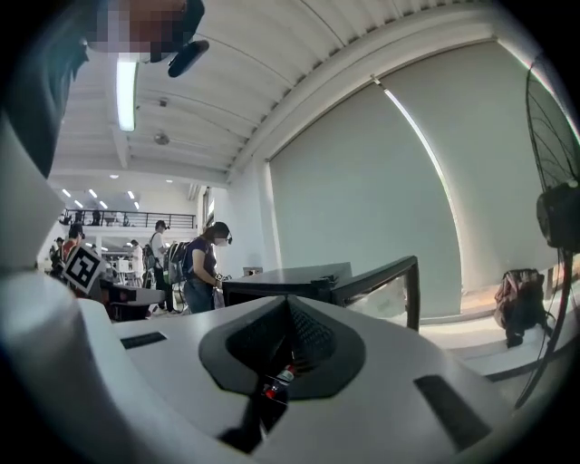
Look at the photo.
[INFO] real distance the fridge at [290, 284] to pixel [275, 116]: 1.92 metres
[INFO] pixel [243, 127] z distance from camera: 1.63 metres
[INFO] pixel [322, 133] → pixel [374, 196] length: 0.90 metres
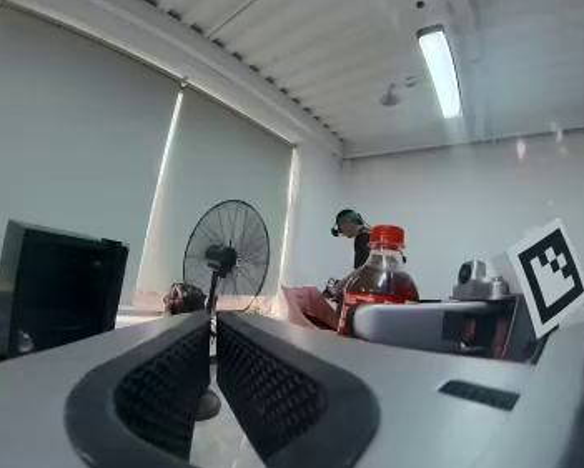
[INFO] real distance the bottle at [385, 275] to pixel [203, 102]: 2.44 metres
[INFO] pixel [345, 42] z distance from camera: 1.84 metres
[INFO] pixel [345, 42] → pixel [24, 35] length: 2.61 metres
